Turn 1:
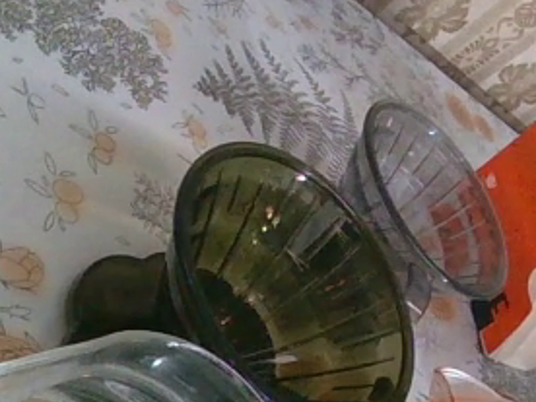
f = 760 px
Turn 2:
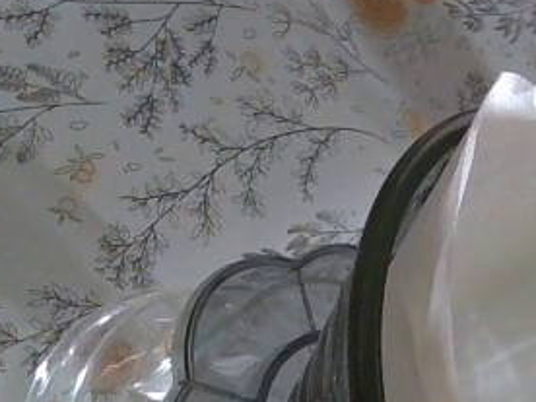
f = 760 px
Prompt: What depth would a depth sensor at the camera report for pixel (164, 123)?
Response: 304 millimetres

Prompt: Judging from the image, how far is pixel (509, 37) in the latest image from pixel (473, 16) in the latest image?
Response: 32 millimetres

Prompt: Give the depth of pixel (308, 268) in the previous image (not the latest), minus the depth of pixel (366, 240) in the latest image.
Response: 188 millimetres

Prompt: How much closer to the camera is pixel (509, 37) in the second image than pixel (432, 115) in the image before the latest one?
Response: 157 millimetres

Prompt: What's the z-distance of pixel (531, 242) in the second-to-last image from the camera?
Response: 464 millimetres

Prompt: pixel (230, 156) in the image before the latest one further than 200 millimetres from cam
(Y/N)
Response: Y

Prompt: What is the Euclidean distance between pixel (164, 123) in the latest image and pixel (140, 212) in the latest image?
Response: 39 millimetres

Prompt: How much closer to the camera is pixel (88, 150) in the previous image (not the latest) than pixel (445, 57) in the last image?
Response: 85 millimetres

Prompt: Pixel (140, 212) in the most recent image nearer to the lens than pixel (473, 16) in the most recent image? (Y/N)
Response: Y

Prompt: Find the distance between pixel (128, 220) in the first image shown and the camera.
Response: 327 millimetres

